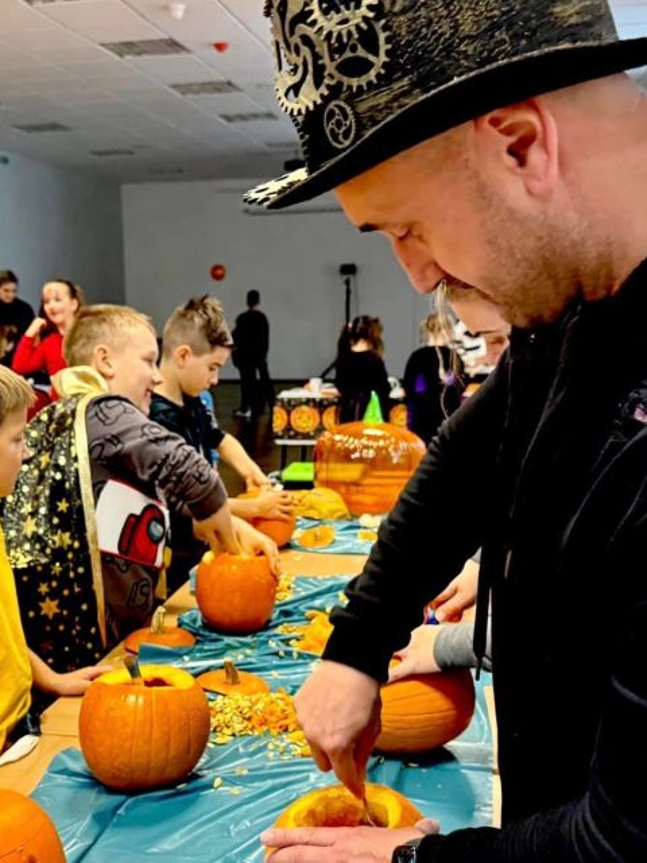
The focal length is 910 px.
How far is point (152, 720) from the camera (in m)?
1.552
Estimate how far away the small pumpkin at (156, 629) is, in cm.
225.8
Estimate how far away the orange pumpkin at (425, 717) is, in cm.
159.3
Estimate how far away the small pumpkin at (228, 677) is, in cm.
190.4
